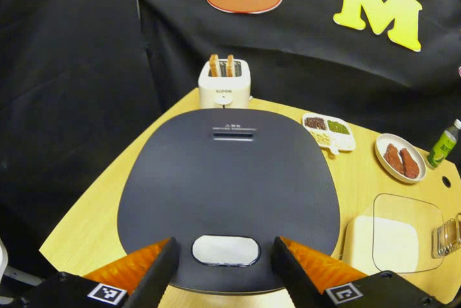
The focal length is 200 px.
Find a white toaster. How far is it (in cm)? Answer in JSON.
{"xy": [222, 90], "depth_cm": 39.3}
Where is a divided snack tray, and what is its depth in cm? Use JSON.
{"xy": [342, 141], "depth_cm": 48.1}
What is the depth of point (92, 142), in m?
0.68
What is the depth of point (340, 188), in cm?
38.5
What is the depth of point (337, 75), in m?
0.57
